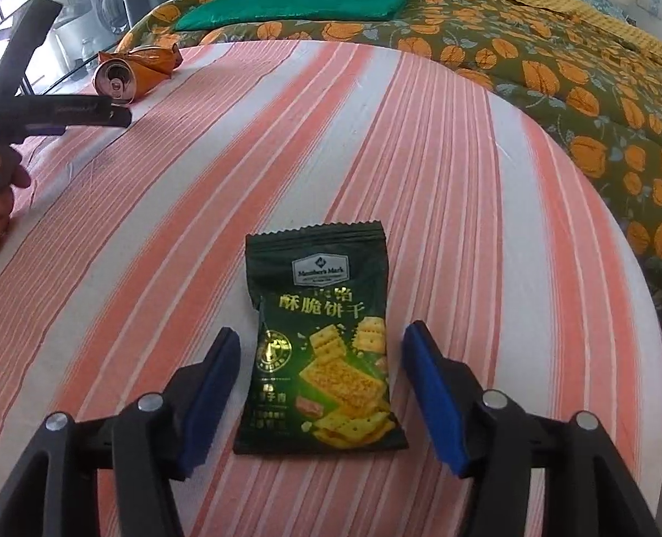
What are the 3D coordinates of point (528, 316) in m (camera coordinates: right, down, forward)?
(0.082, 0.021, 0.123)

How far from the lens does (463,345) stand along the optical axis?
0.388 feet

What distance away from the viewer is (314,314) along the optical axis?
0.366 feet

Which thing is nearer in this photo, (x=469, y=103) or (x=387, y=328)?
(x=387, y=328)

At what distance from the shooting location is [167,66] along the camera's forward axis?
0.257 metres

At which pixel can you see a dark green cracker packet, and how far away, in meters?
(322, 348), 0.102 meters

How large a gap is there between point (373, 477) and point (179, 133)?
23.6cm

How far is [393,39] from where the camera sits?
31.4cm

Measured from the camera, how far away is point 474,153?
0.187m

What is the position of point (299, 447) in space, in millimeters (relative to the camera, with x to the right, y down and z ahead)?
(-9, 54, 91)

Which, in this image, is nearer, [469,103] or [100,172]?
[100,172]

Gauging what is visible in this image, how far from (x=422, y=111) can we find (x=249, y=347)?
19.6 cm

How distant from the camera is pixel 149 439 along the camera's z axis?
61mm

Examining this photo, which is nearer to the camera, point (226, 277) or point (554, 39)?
point (226, 277)

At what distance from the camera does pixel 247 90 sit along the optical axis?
0.800 ft

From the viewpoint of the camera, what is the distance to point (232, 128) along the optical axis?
0.209m

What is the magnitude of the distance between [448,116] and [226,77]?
19.5 centimetres

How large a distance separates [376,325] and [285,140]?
0.449ft
